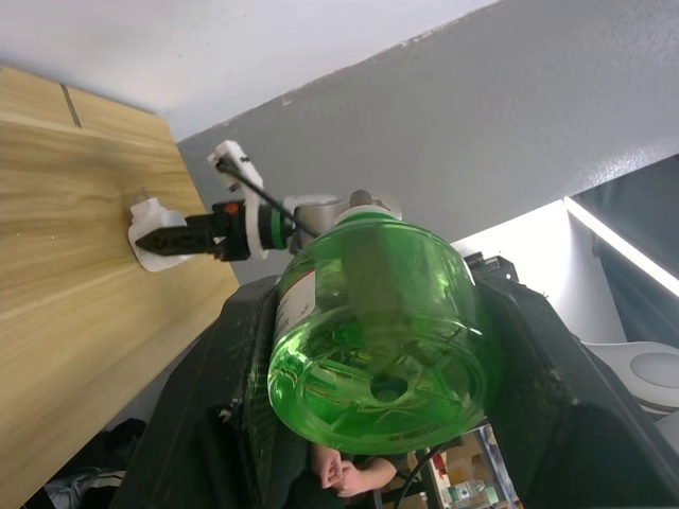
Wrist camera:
Grasp planning: width of the liquid bottle?
About 1.5 inches
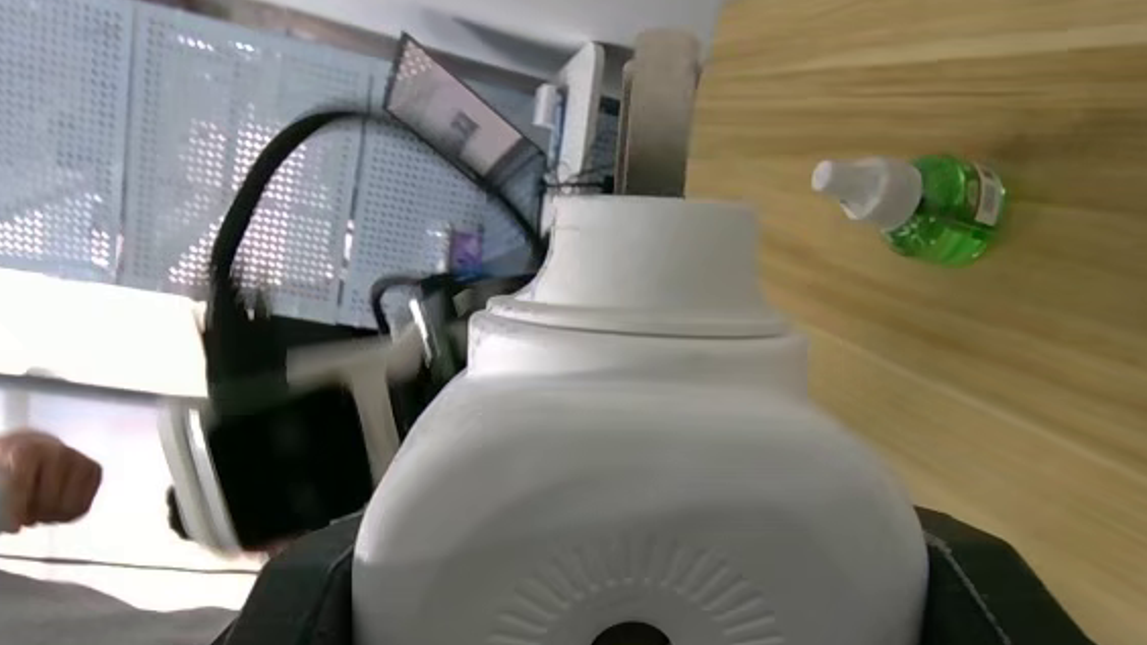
Grasp planning: width of the white pointed cap located at (879, 192)?
About 0.9 inches
